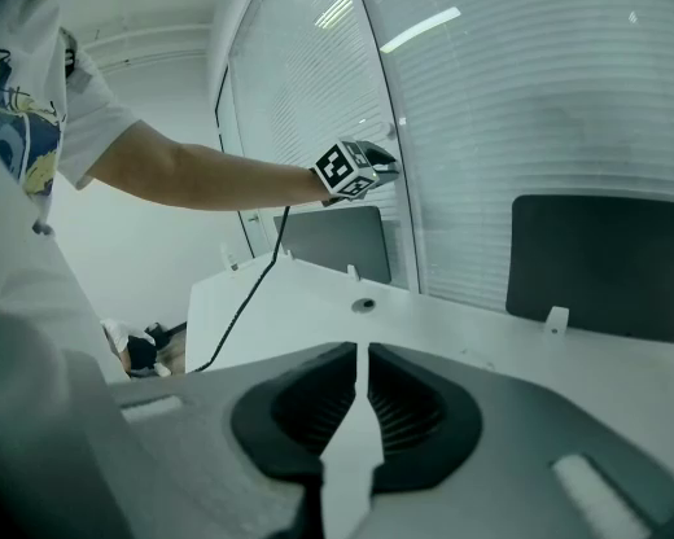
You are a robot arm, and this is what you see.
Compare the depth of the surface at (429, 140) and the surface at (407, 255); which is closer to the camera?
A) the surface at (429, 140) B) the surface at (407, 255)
A) the surface at (429, 140)

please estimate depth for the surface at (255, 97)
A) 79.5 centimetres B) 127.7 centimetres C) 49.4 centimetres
A) 79.5 centimetres

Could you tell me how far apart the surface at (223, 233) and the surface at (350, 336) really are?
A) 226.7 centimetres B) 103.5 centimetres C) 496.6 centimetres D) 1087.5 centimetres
A) 226.7 centimetres

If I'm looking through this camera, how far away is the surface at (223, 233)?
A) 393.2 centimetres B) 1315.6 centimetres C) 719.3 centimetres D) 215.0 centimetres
D) 215.0 centimetres

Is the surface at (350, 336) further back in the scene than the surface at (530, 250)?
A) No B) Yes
B) Yes

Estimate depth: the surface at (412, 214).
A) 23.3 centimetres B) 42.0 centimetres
B) 42.0 centimetres

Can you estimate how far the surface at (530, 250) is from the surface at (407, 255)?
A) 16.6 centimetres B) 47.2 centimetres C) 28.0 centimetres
C) 28.0 centimetres

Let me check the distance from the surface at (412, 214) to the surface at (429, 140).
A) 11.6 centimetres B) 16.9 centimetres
B) 16.9 centimetres

